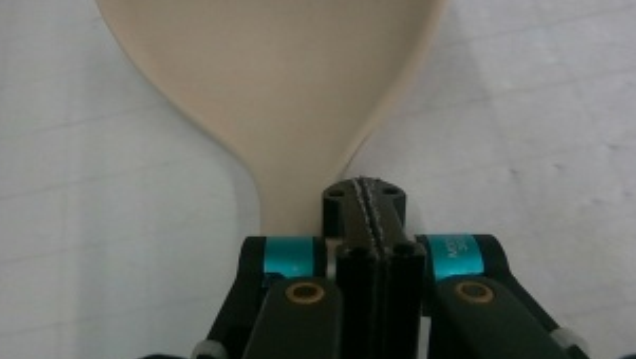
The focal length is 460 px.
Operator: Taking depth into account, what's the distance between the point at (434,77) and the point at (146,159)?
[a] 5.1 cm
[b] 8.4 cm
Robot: [b]
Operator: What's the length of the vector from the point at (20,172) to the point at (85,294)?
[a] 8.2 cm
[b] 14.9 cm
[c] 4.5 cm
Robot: [c]
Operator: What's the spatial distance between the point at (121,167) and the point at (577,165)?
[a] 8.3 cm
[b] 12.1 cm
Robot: [b]
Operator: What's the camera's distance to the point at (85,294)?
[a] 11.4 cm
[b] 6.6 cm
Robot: [a]
